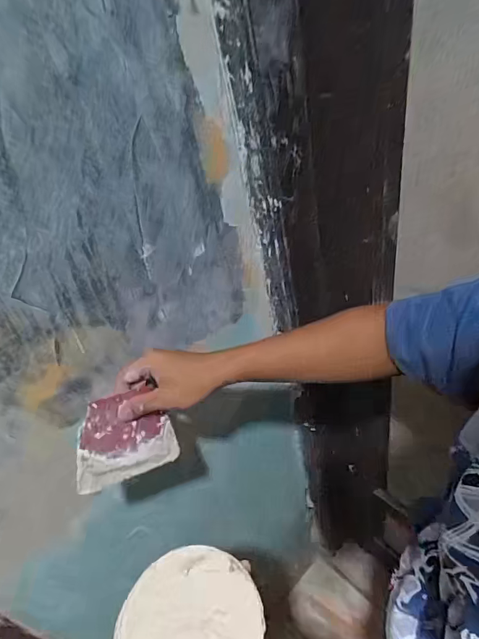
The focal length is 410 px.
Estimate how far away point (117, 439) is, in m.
0.478
